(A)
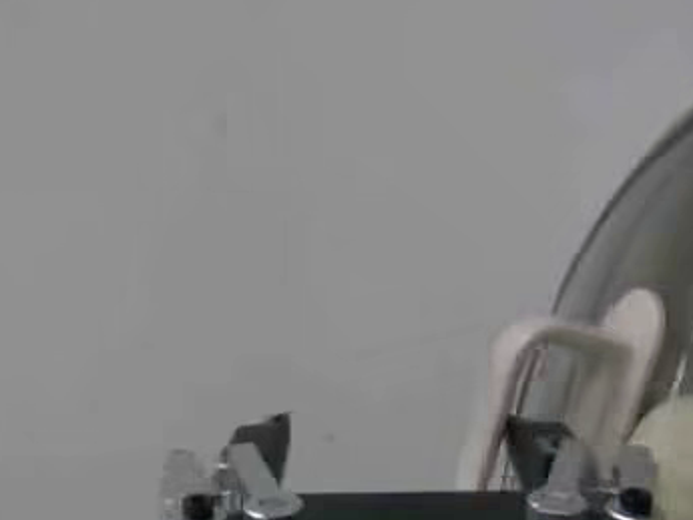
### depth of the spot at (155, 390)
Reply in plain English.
The spot at (155, 390) has a depth from the camera of 51.5 cm.

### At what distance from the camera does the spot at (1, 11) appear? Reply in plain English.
The depth at the spot at (1, 11) is 53.1 cm.

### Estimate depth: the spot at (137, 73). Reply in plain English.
Looking through the camera, the spot at (137, 73) is about 52.8 cm away.

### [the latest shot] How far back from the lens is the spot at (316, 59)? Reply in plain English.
Relative to the camera, the spot at (316, 59) sits at a depth of 53.1 cm.

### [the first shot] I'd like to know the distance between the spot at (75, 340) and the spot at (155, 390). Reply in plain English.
The Euclidean distance from the spot at (75, 340) to the spot at (155, 390) measures 7.4 cm.

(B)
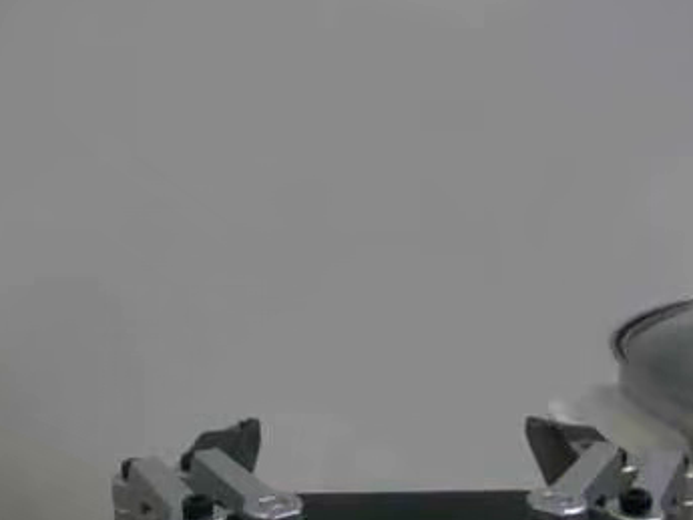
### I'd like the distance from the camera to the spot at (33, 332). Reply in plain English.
Seen from the camera, the spot at (33, 332) lies at a depth of 59.7 cm.

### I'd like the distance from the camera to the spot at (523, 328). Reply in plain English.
The distance from the camera to the spot at (523, 328) is 62.1 cm.

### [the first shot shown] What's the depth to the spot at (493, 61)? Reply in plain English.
The distance between the lens and the spot at (493, 61) is 53.7 cm.

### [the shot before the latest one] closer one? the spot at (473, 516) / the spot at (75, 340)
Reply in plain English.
The spot at (473, 516) and the spot at (75, 340) differ in depth, and the closer of them is the spot at (473, 516).

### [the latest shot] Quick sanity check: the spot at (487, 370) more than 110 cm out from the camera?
Nope.

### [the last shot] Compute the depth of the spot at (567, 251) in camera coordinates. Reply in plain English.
The spot at (567, 251) is at a depth of 61.3 cm.

